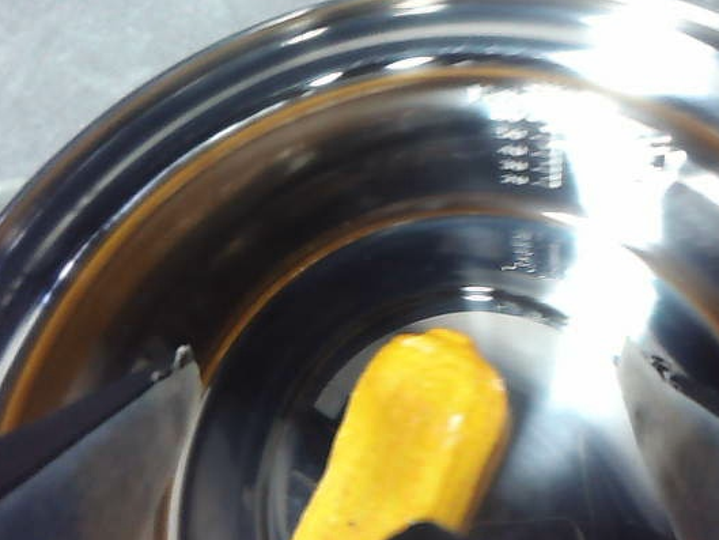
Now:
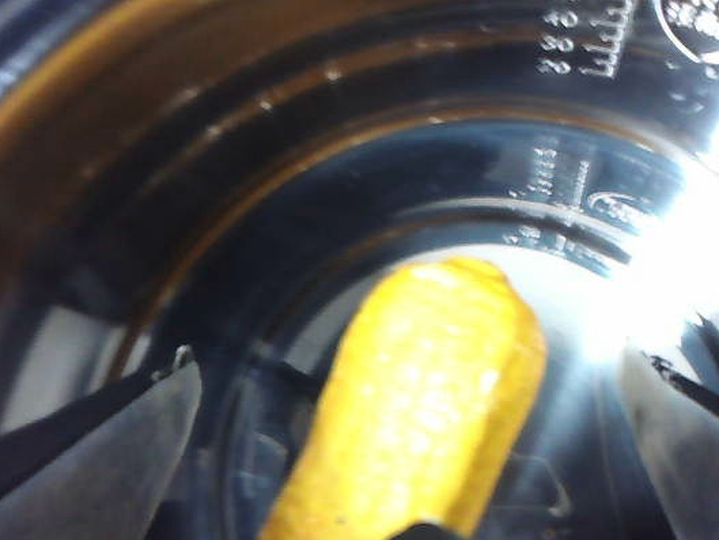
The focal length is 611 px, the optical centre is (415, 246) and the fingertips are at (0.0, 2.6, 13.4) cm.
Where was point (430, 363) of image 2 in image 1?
[412, 409]
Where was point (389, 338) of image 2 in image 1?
[384, 390]
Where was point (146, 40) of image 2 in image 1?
[207, 167]
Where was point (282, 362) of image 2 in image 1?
[312, 409]
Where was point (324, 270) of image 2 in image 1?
[344, 332]
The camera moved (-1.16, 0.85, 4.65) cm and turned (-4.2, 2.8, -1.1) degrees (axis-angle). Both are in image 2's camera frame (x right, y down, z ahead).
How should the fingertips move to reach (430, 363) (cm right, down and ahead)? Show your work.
Same point in image 1: (412, 409)
Lens distortion: small
Corrected for the turn = (412, 409) rotated by (4.2, -2.8, 1.1) degrees = (380, 362)
Shift in x = 380 - 430 = -50 px
Pixels from centre = 380 - 415 = -35 px
Depth = (focal length * move right - pixels from centre * move ahead) / shift = (611 * (-1.16) - (-35) * 4.65) / (-50) = (-708.76 - (-162.75)) / (-50) = -546.01 / (-50) = 10.9 cm
Right of the camera = (x - centre x) * depth / focal length = (430 - 415) * 10.9 / 611 = 0.3 cm
Down from the camera = (y - centre y) * depth / focal length = (363 - 246) * 10.9 / 611 = 2.1 cm
From the fingertips = (right, down, depth) - fingertips = (0.3, 2.1, 10.9) - (0.0, 2.6, 13.4) = (0.3, -0.5, -2.5) cm
Would closing now pinch that exact spot? maybe
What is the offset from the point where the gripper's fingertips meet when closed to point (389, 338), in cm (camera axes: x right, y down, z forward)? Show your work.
Same point in image 1: (384, 390)
Lens distortion: small
Corrected for the turn = (384, 390) rotated by (4.2, -2.8, 1.1) degrees = (352, 343)
Shift in x = 352 - 389 = -37 px
Pixels from centre = 352 - 415 = -63 px
Depth = (focal length * move right - pixels from centre * move ahead) / shift = (611 * (-1.16) - (-63) * 4.65) / (-37) = (-708.76 - (-292.95)) / (-37) = -415.81 / (-37) = 11.2 cm
Right of the camera = (x - centre x) * depth / focal length = (389 - 415) * 11.2 / 611 = -0.5 cm
Down from the camera = (y - centre y) * depth / focal length = (338 - 246) * 11.2 / 611 = 1.7 cm
From the fingertips = (right, down, depth) - fingertips = (-0.5, 1.7, 11.2) - (0.0, 2.6, 13.4) = (-0.5, -0.9, -2.2) cm
Would closing now pinch that exact spot? maybe
